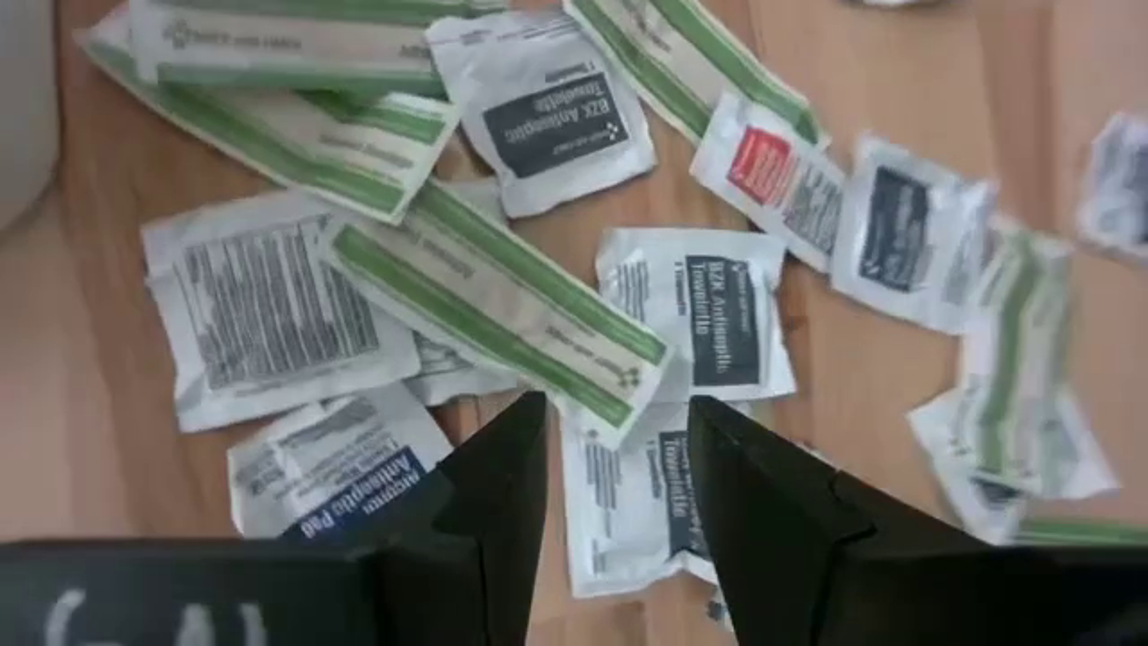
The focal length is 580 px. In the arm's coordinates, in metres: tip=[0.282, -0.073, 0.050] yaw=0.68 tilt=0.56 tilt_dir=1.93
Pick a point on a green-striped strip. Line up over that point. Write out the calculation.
Green-striped strip: pixel (460, 316)
Going straight down, the gripper lands at: (585, 430)
Offset right in the picture ~ -0.034 m
Offset up in the picture ~ 0.028 m
Picture right, in the arm's axes = (cos(yaw), sin(yaw)) = (cos(0.68), sin(0.68)) = (0.778, 0.629)
Picture up, in the arm's axes = (-sin(yaw), cos(yaw)) = (-0.629, 0.778)
Move = offset right * picture right + offset up * picture up = -0.034 * (0.778, 0.629) + 0.028 * (-0.629, 0.778) = (-0.044, 0.000) m
Target = tip + move = (0.282, -0.073) + (-0.044, 0.000) = (0.238, -0.073) m
Length of the move = sqrt((-0.044)**2 + 0.000**2) = 0.044 m
Lined up before moving (within 0.02 m)? 0.044 >= 0.02, so no
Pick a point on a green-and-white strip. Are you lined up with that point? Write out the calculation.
Green-and-white strip: pixel (687, 61)
Going straight down, the gripper lands at: (585, 430)
Offset right in the picture ~ 0.029 m
Offset up in the picture ~ 0.104 m
Picture right, in the arm's axes = (cos(yaw), sin(yaw)) = (cos(0.68), sin(0.68)) = (0.778, 0.629)
Picture up, in the arm's axes = (-sin(yaw), cos(yaw)) = (-0.629, 0.778)
Move = offset right * picture right + offset up * picture up = 0.029 * (0.778, 0.629) + 0.104 * (-0.629, 0.778) = (-0.043, 0.099) m
Target = tip + move = (0.282, -0.073) + (-0.043, 0.099) = (0.239, 0.026) m
Length of the move = sqrt((-0.043)**2 + 0.099**2) = 0.108 m
Lined up (within 0.02 m)? 0.108 >= 0.02, so no
